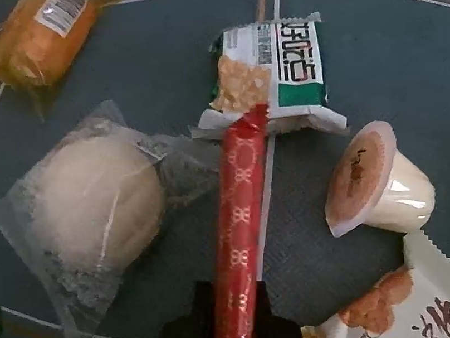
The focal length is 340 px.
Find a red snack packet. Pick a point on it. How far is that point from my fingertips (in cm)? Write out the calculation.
Where the fingertips would meet: pixel (228, 294), depth ~ 12.9 cm
Red snack packet: pixel (243, 138), depth ~ 9.1 cm
Forward = object depth - fingertip depth = 9.1 - 12.9 = -3.8 cm
Right of the fingertips ~ 0.3 cm
Down from the fingertips ~ -5.3 cm
Straight-line distance = sqrt(forward**2 + right**2 + down**2) = sqrt((-3.8)**2 + 0.3**2 + (-5.3)**2) = 6.5 cm
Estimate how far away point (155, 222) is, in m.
0.138
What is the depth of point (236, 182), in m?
0.088
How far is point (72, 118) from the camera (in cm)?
18.6
